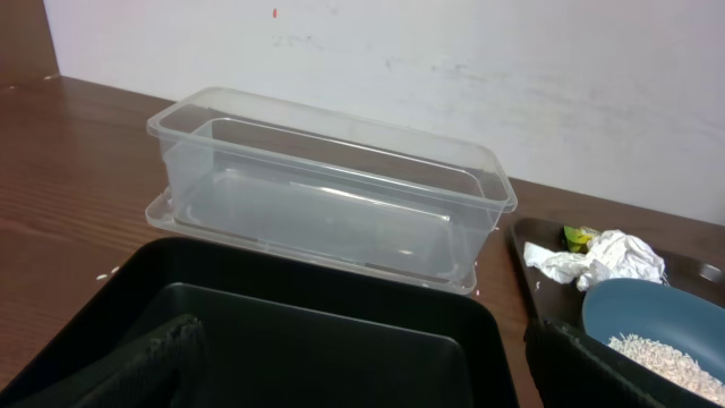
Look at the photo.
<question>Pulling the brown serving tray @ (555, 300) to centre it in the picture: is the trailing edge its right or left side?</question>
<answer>right</answer>
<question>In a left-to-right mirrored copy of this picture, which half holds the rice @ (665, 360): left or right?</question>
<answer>left</answer>
